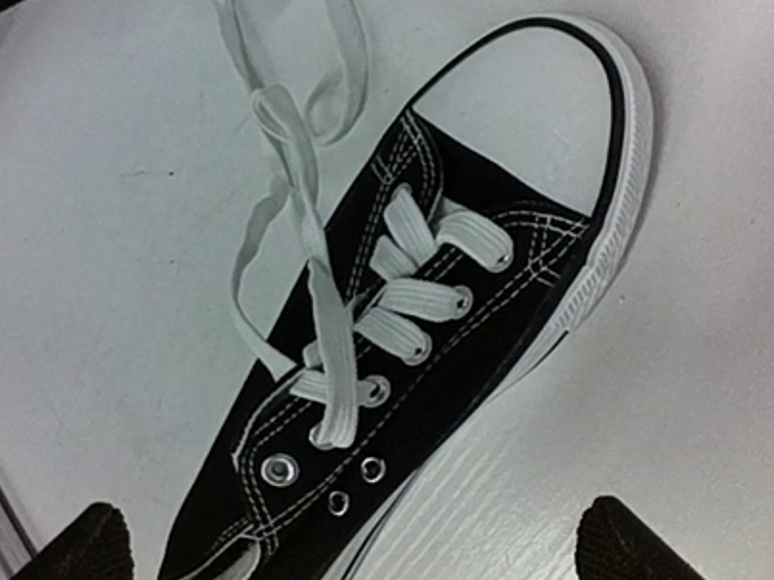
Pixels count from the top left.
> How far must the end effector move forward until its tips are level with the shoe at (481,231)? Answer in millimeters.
about 88 mm
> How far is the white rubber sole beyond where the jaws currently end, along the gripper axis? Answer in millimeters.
about 87 mm
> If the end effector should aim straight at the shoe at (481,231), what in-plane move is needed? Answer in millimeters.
right by 31 mm, up by 5 mm
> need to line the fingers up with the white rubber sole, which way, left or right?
right
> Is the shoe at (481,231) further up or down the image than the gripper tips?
up
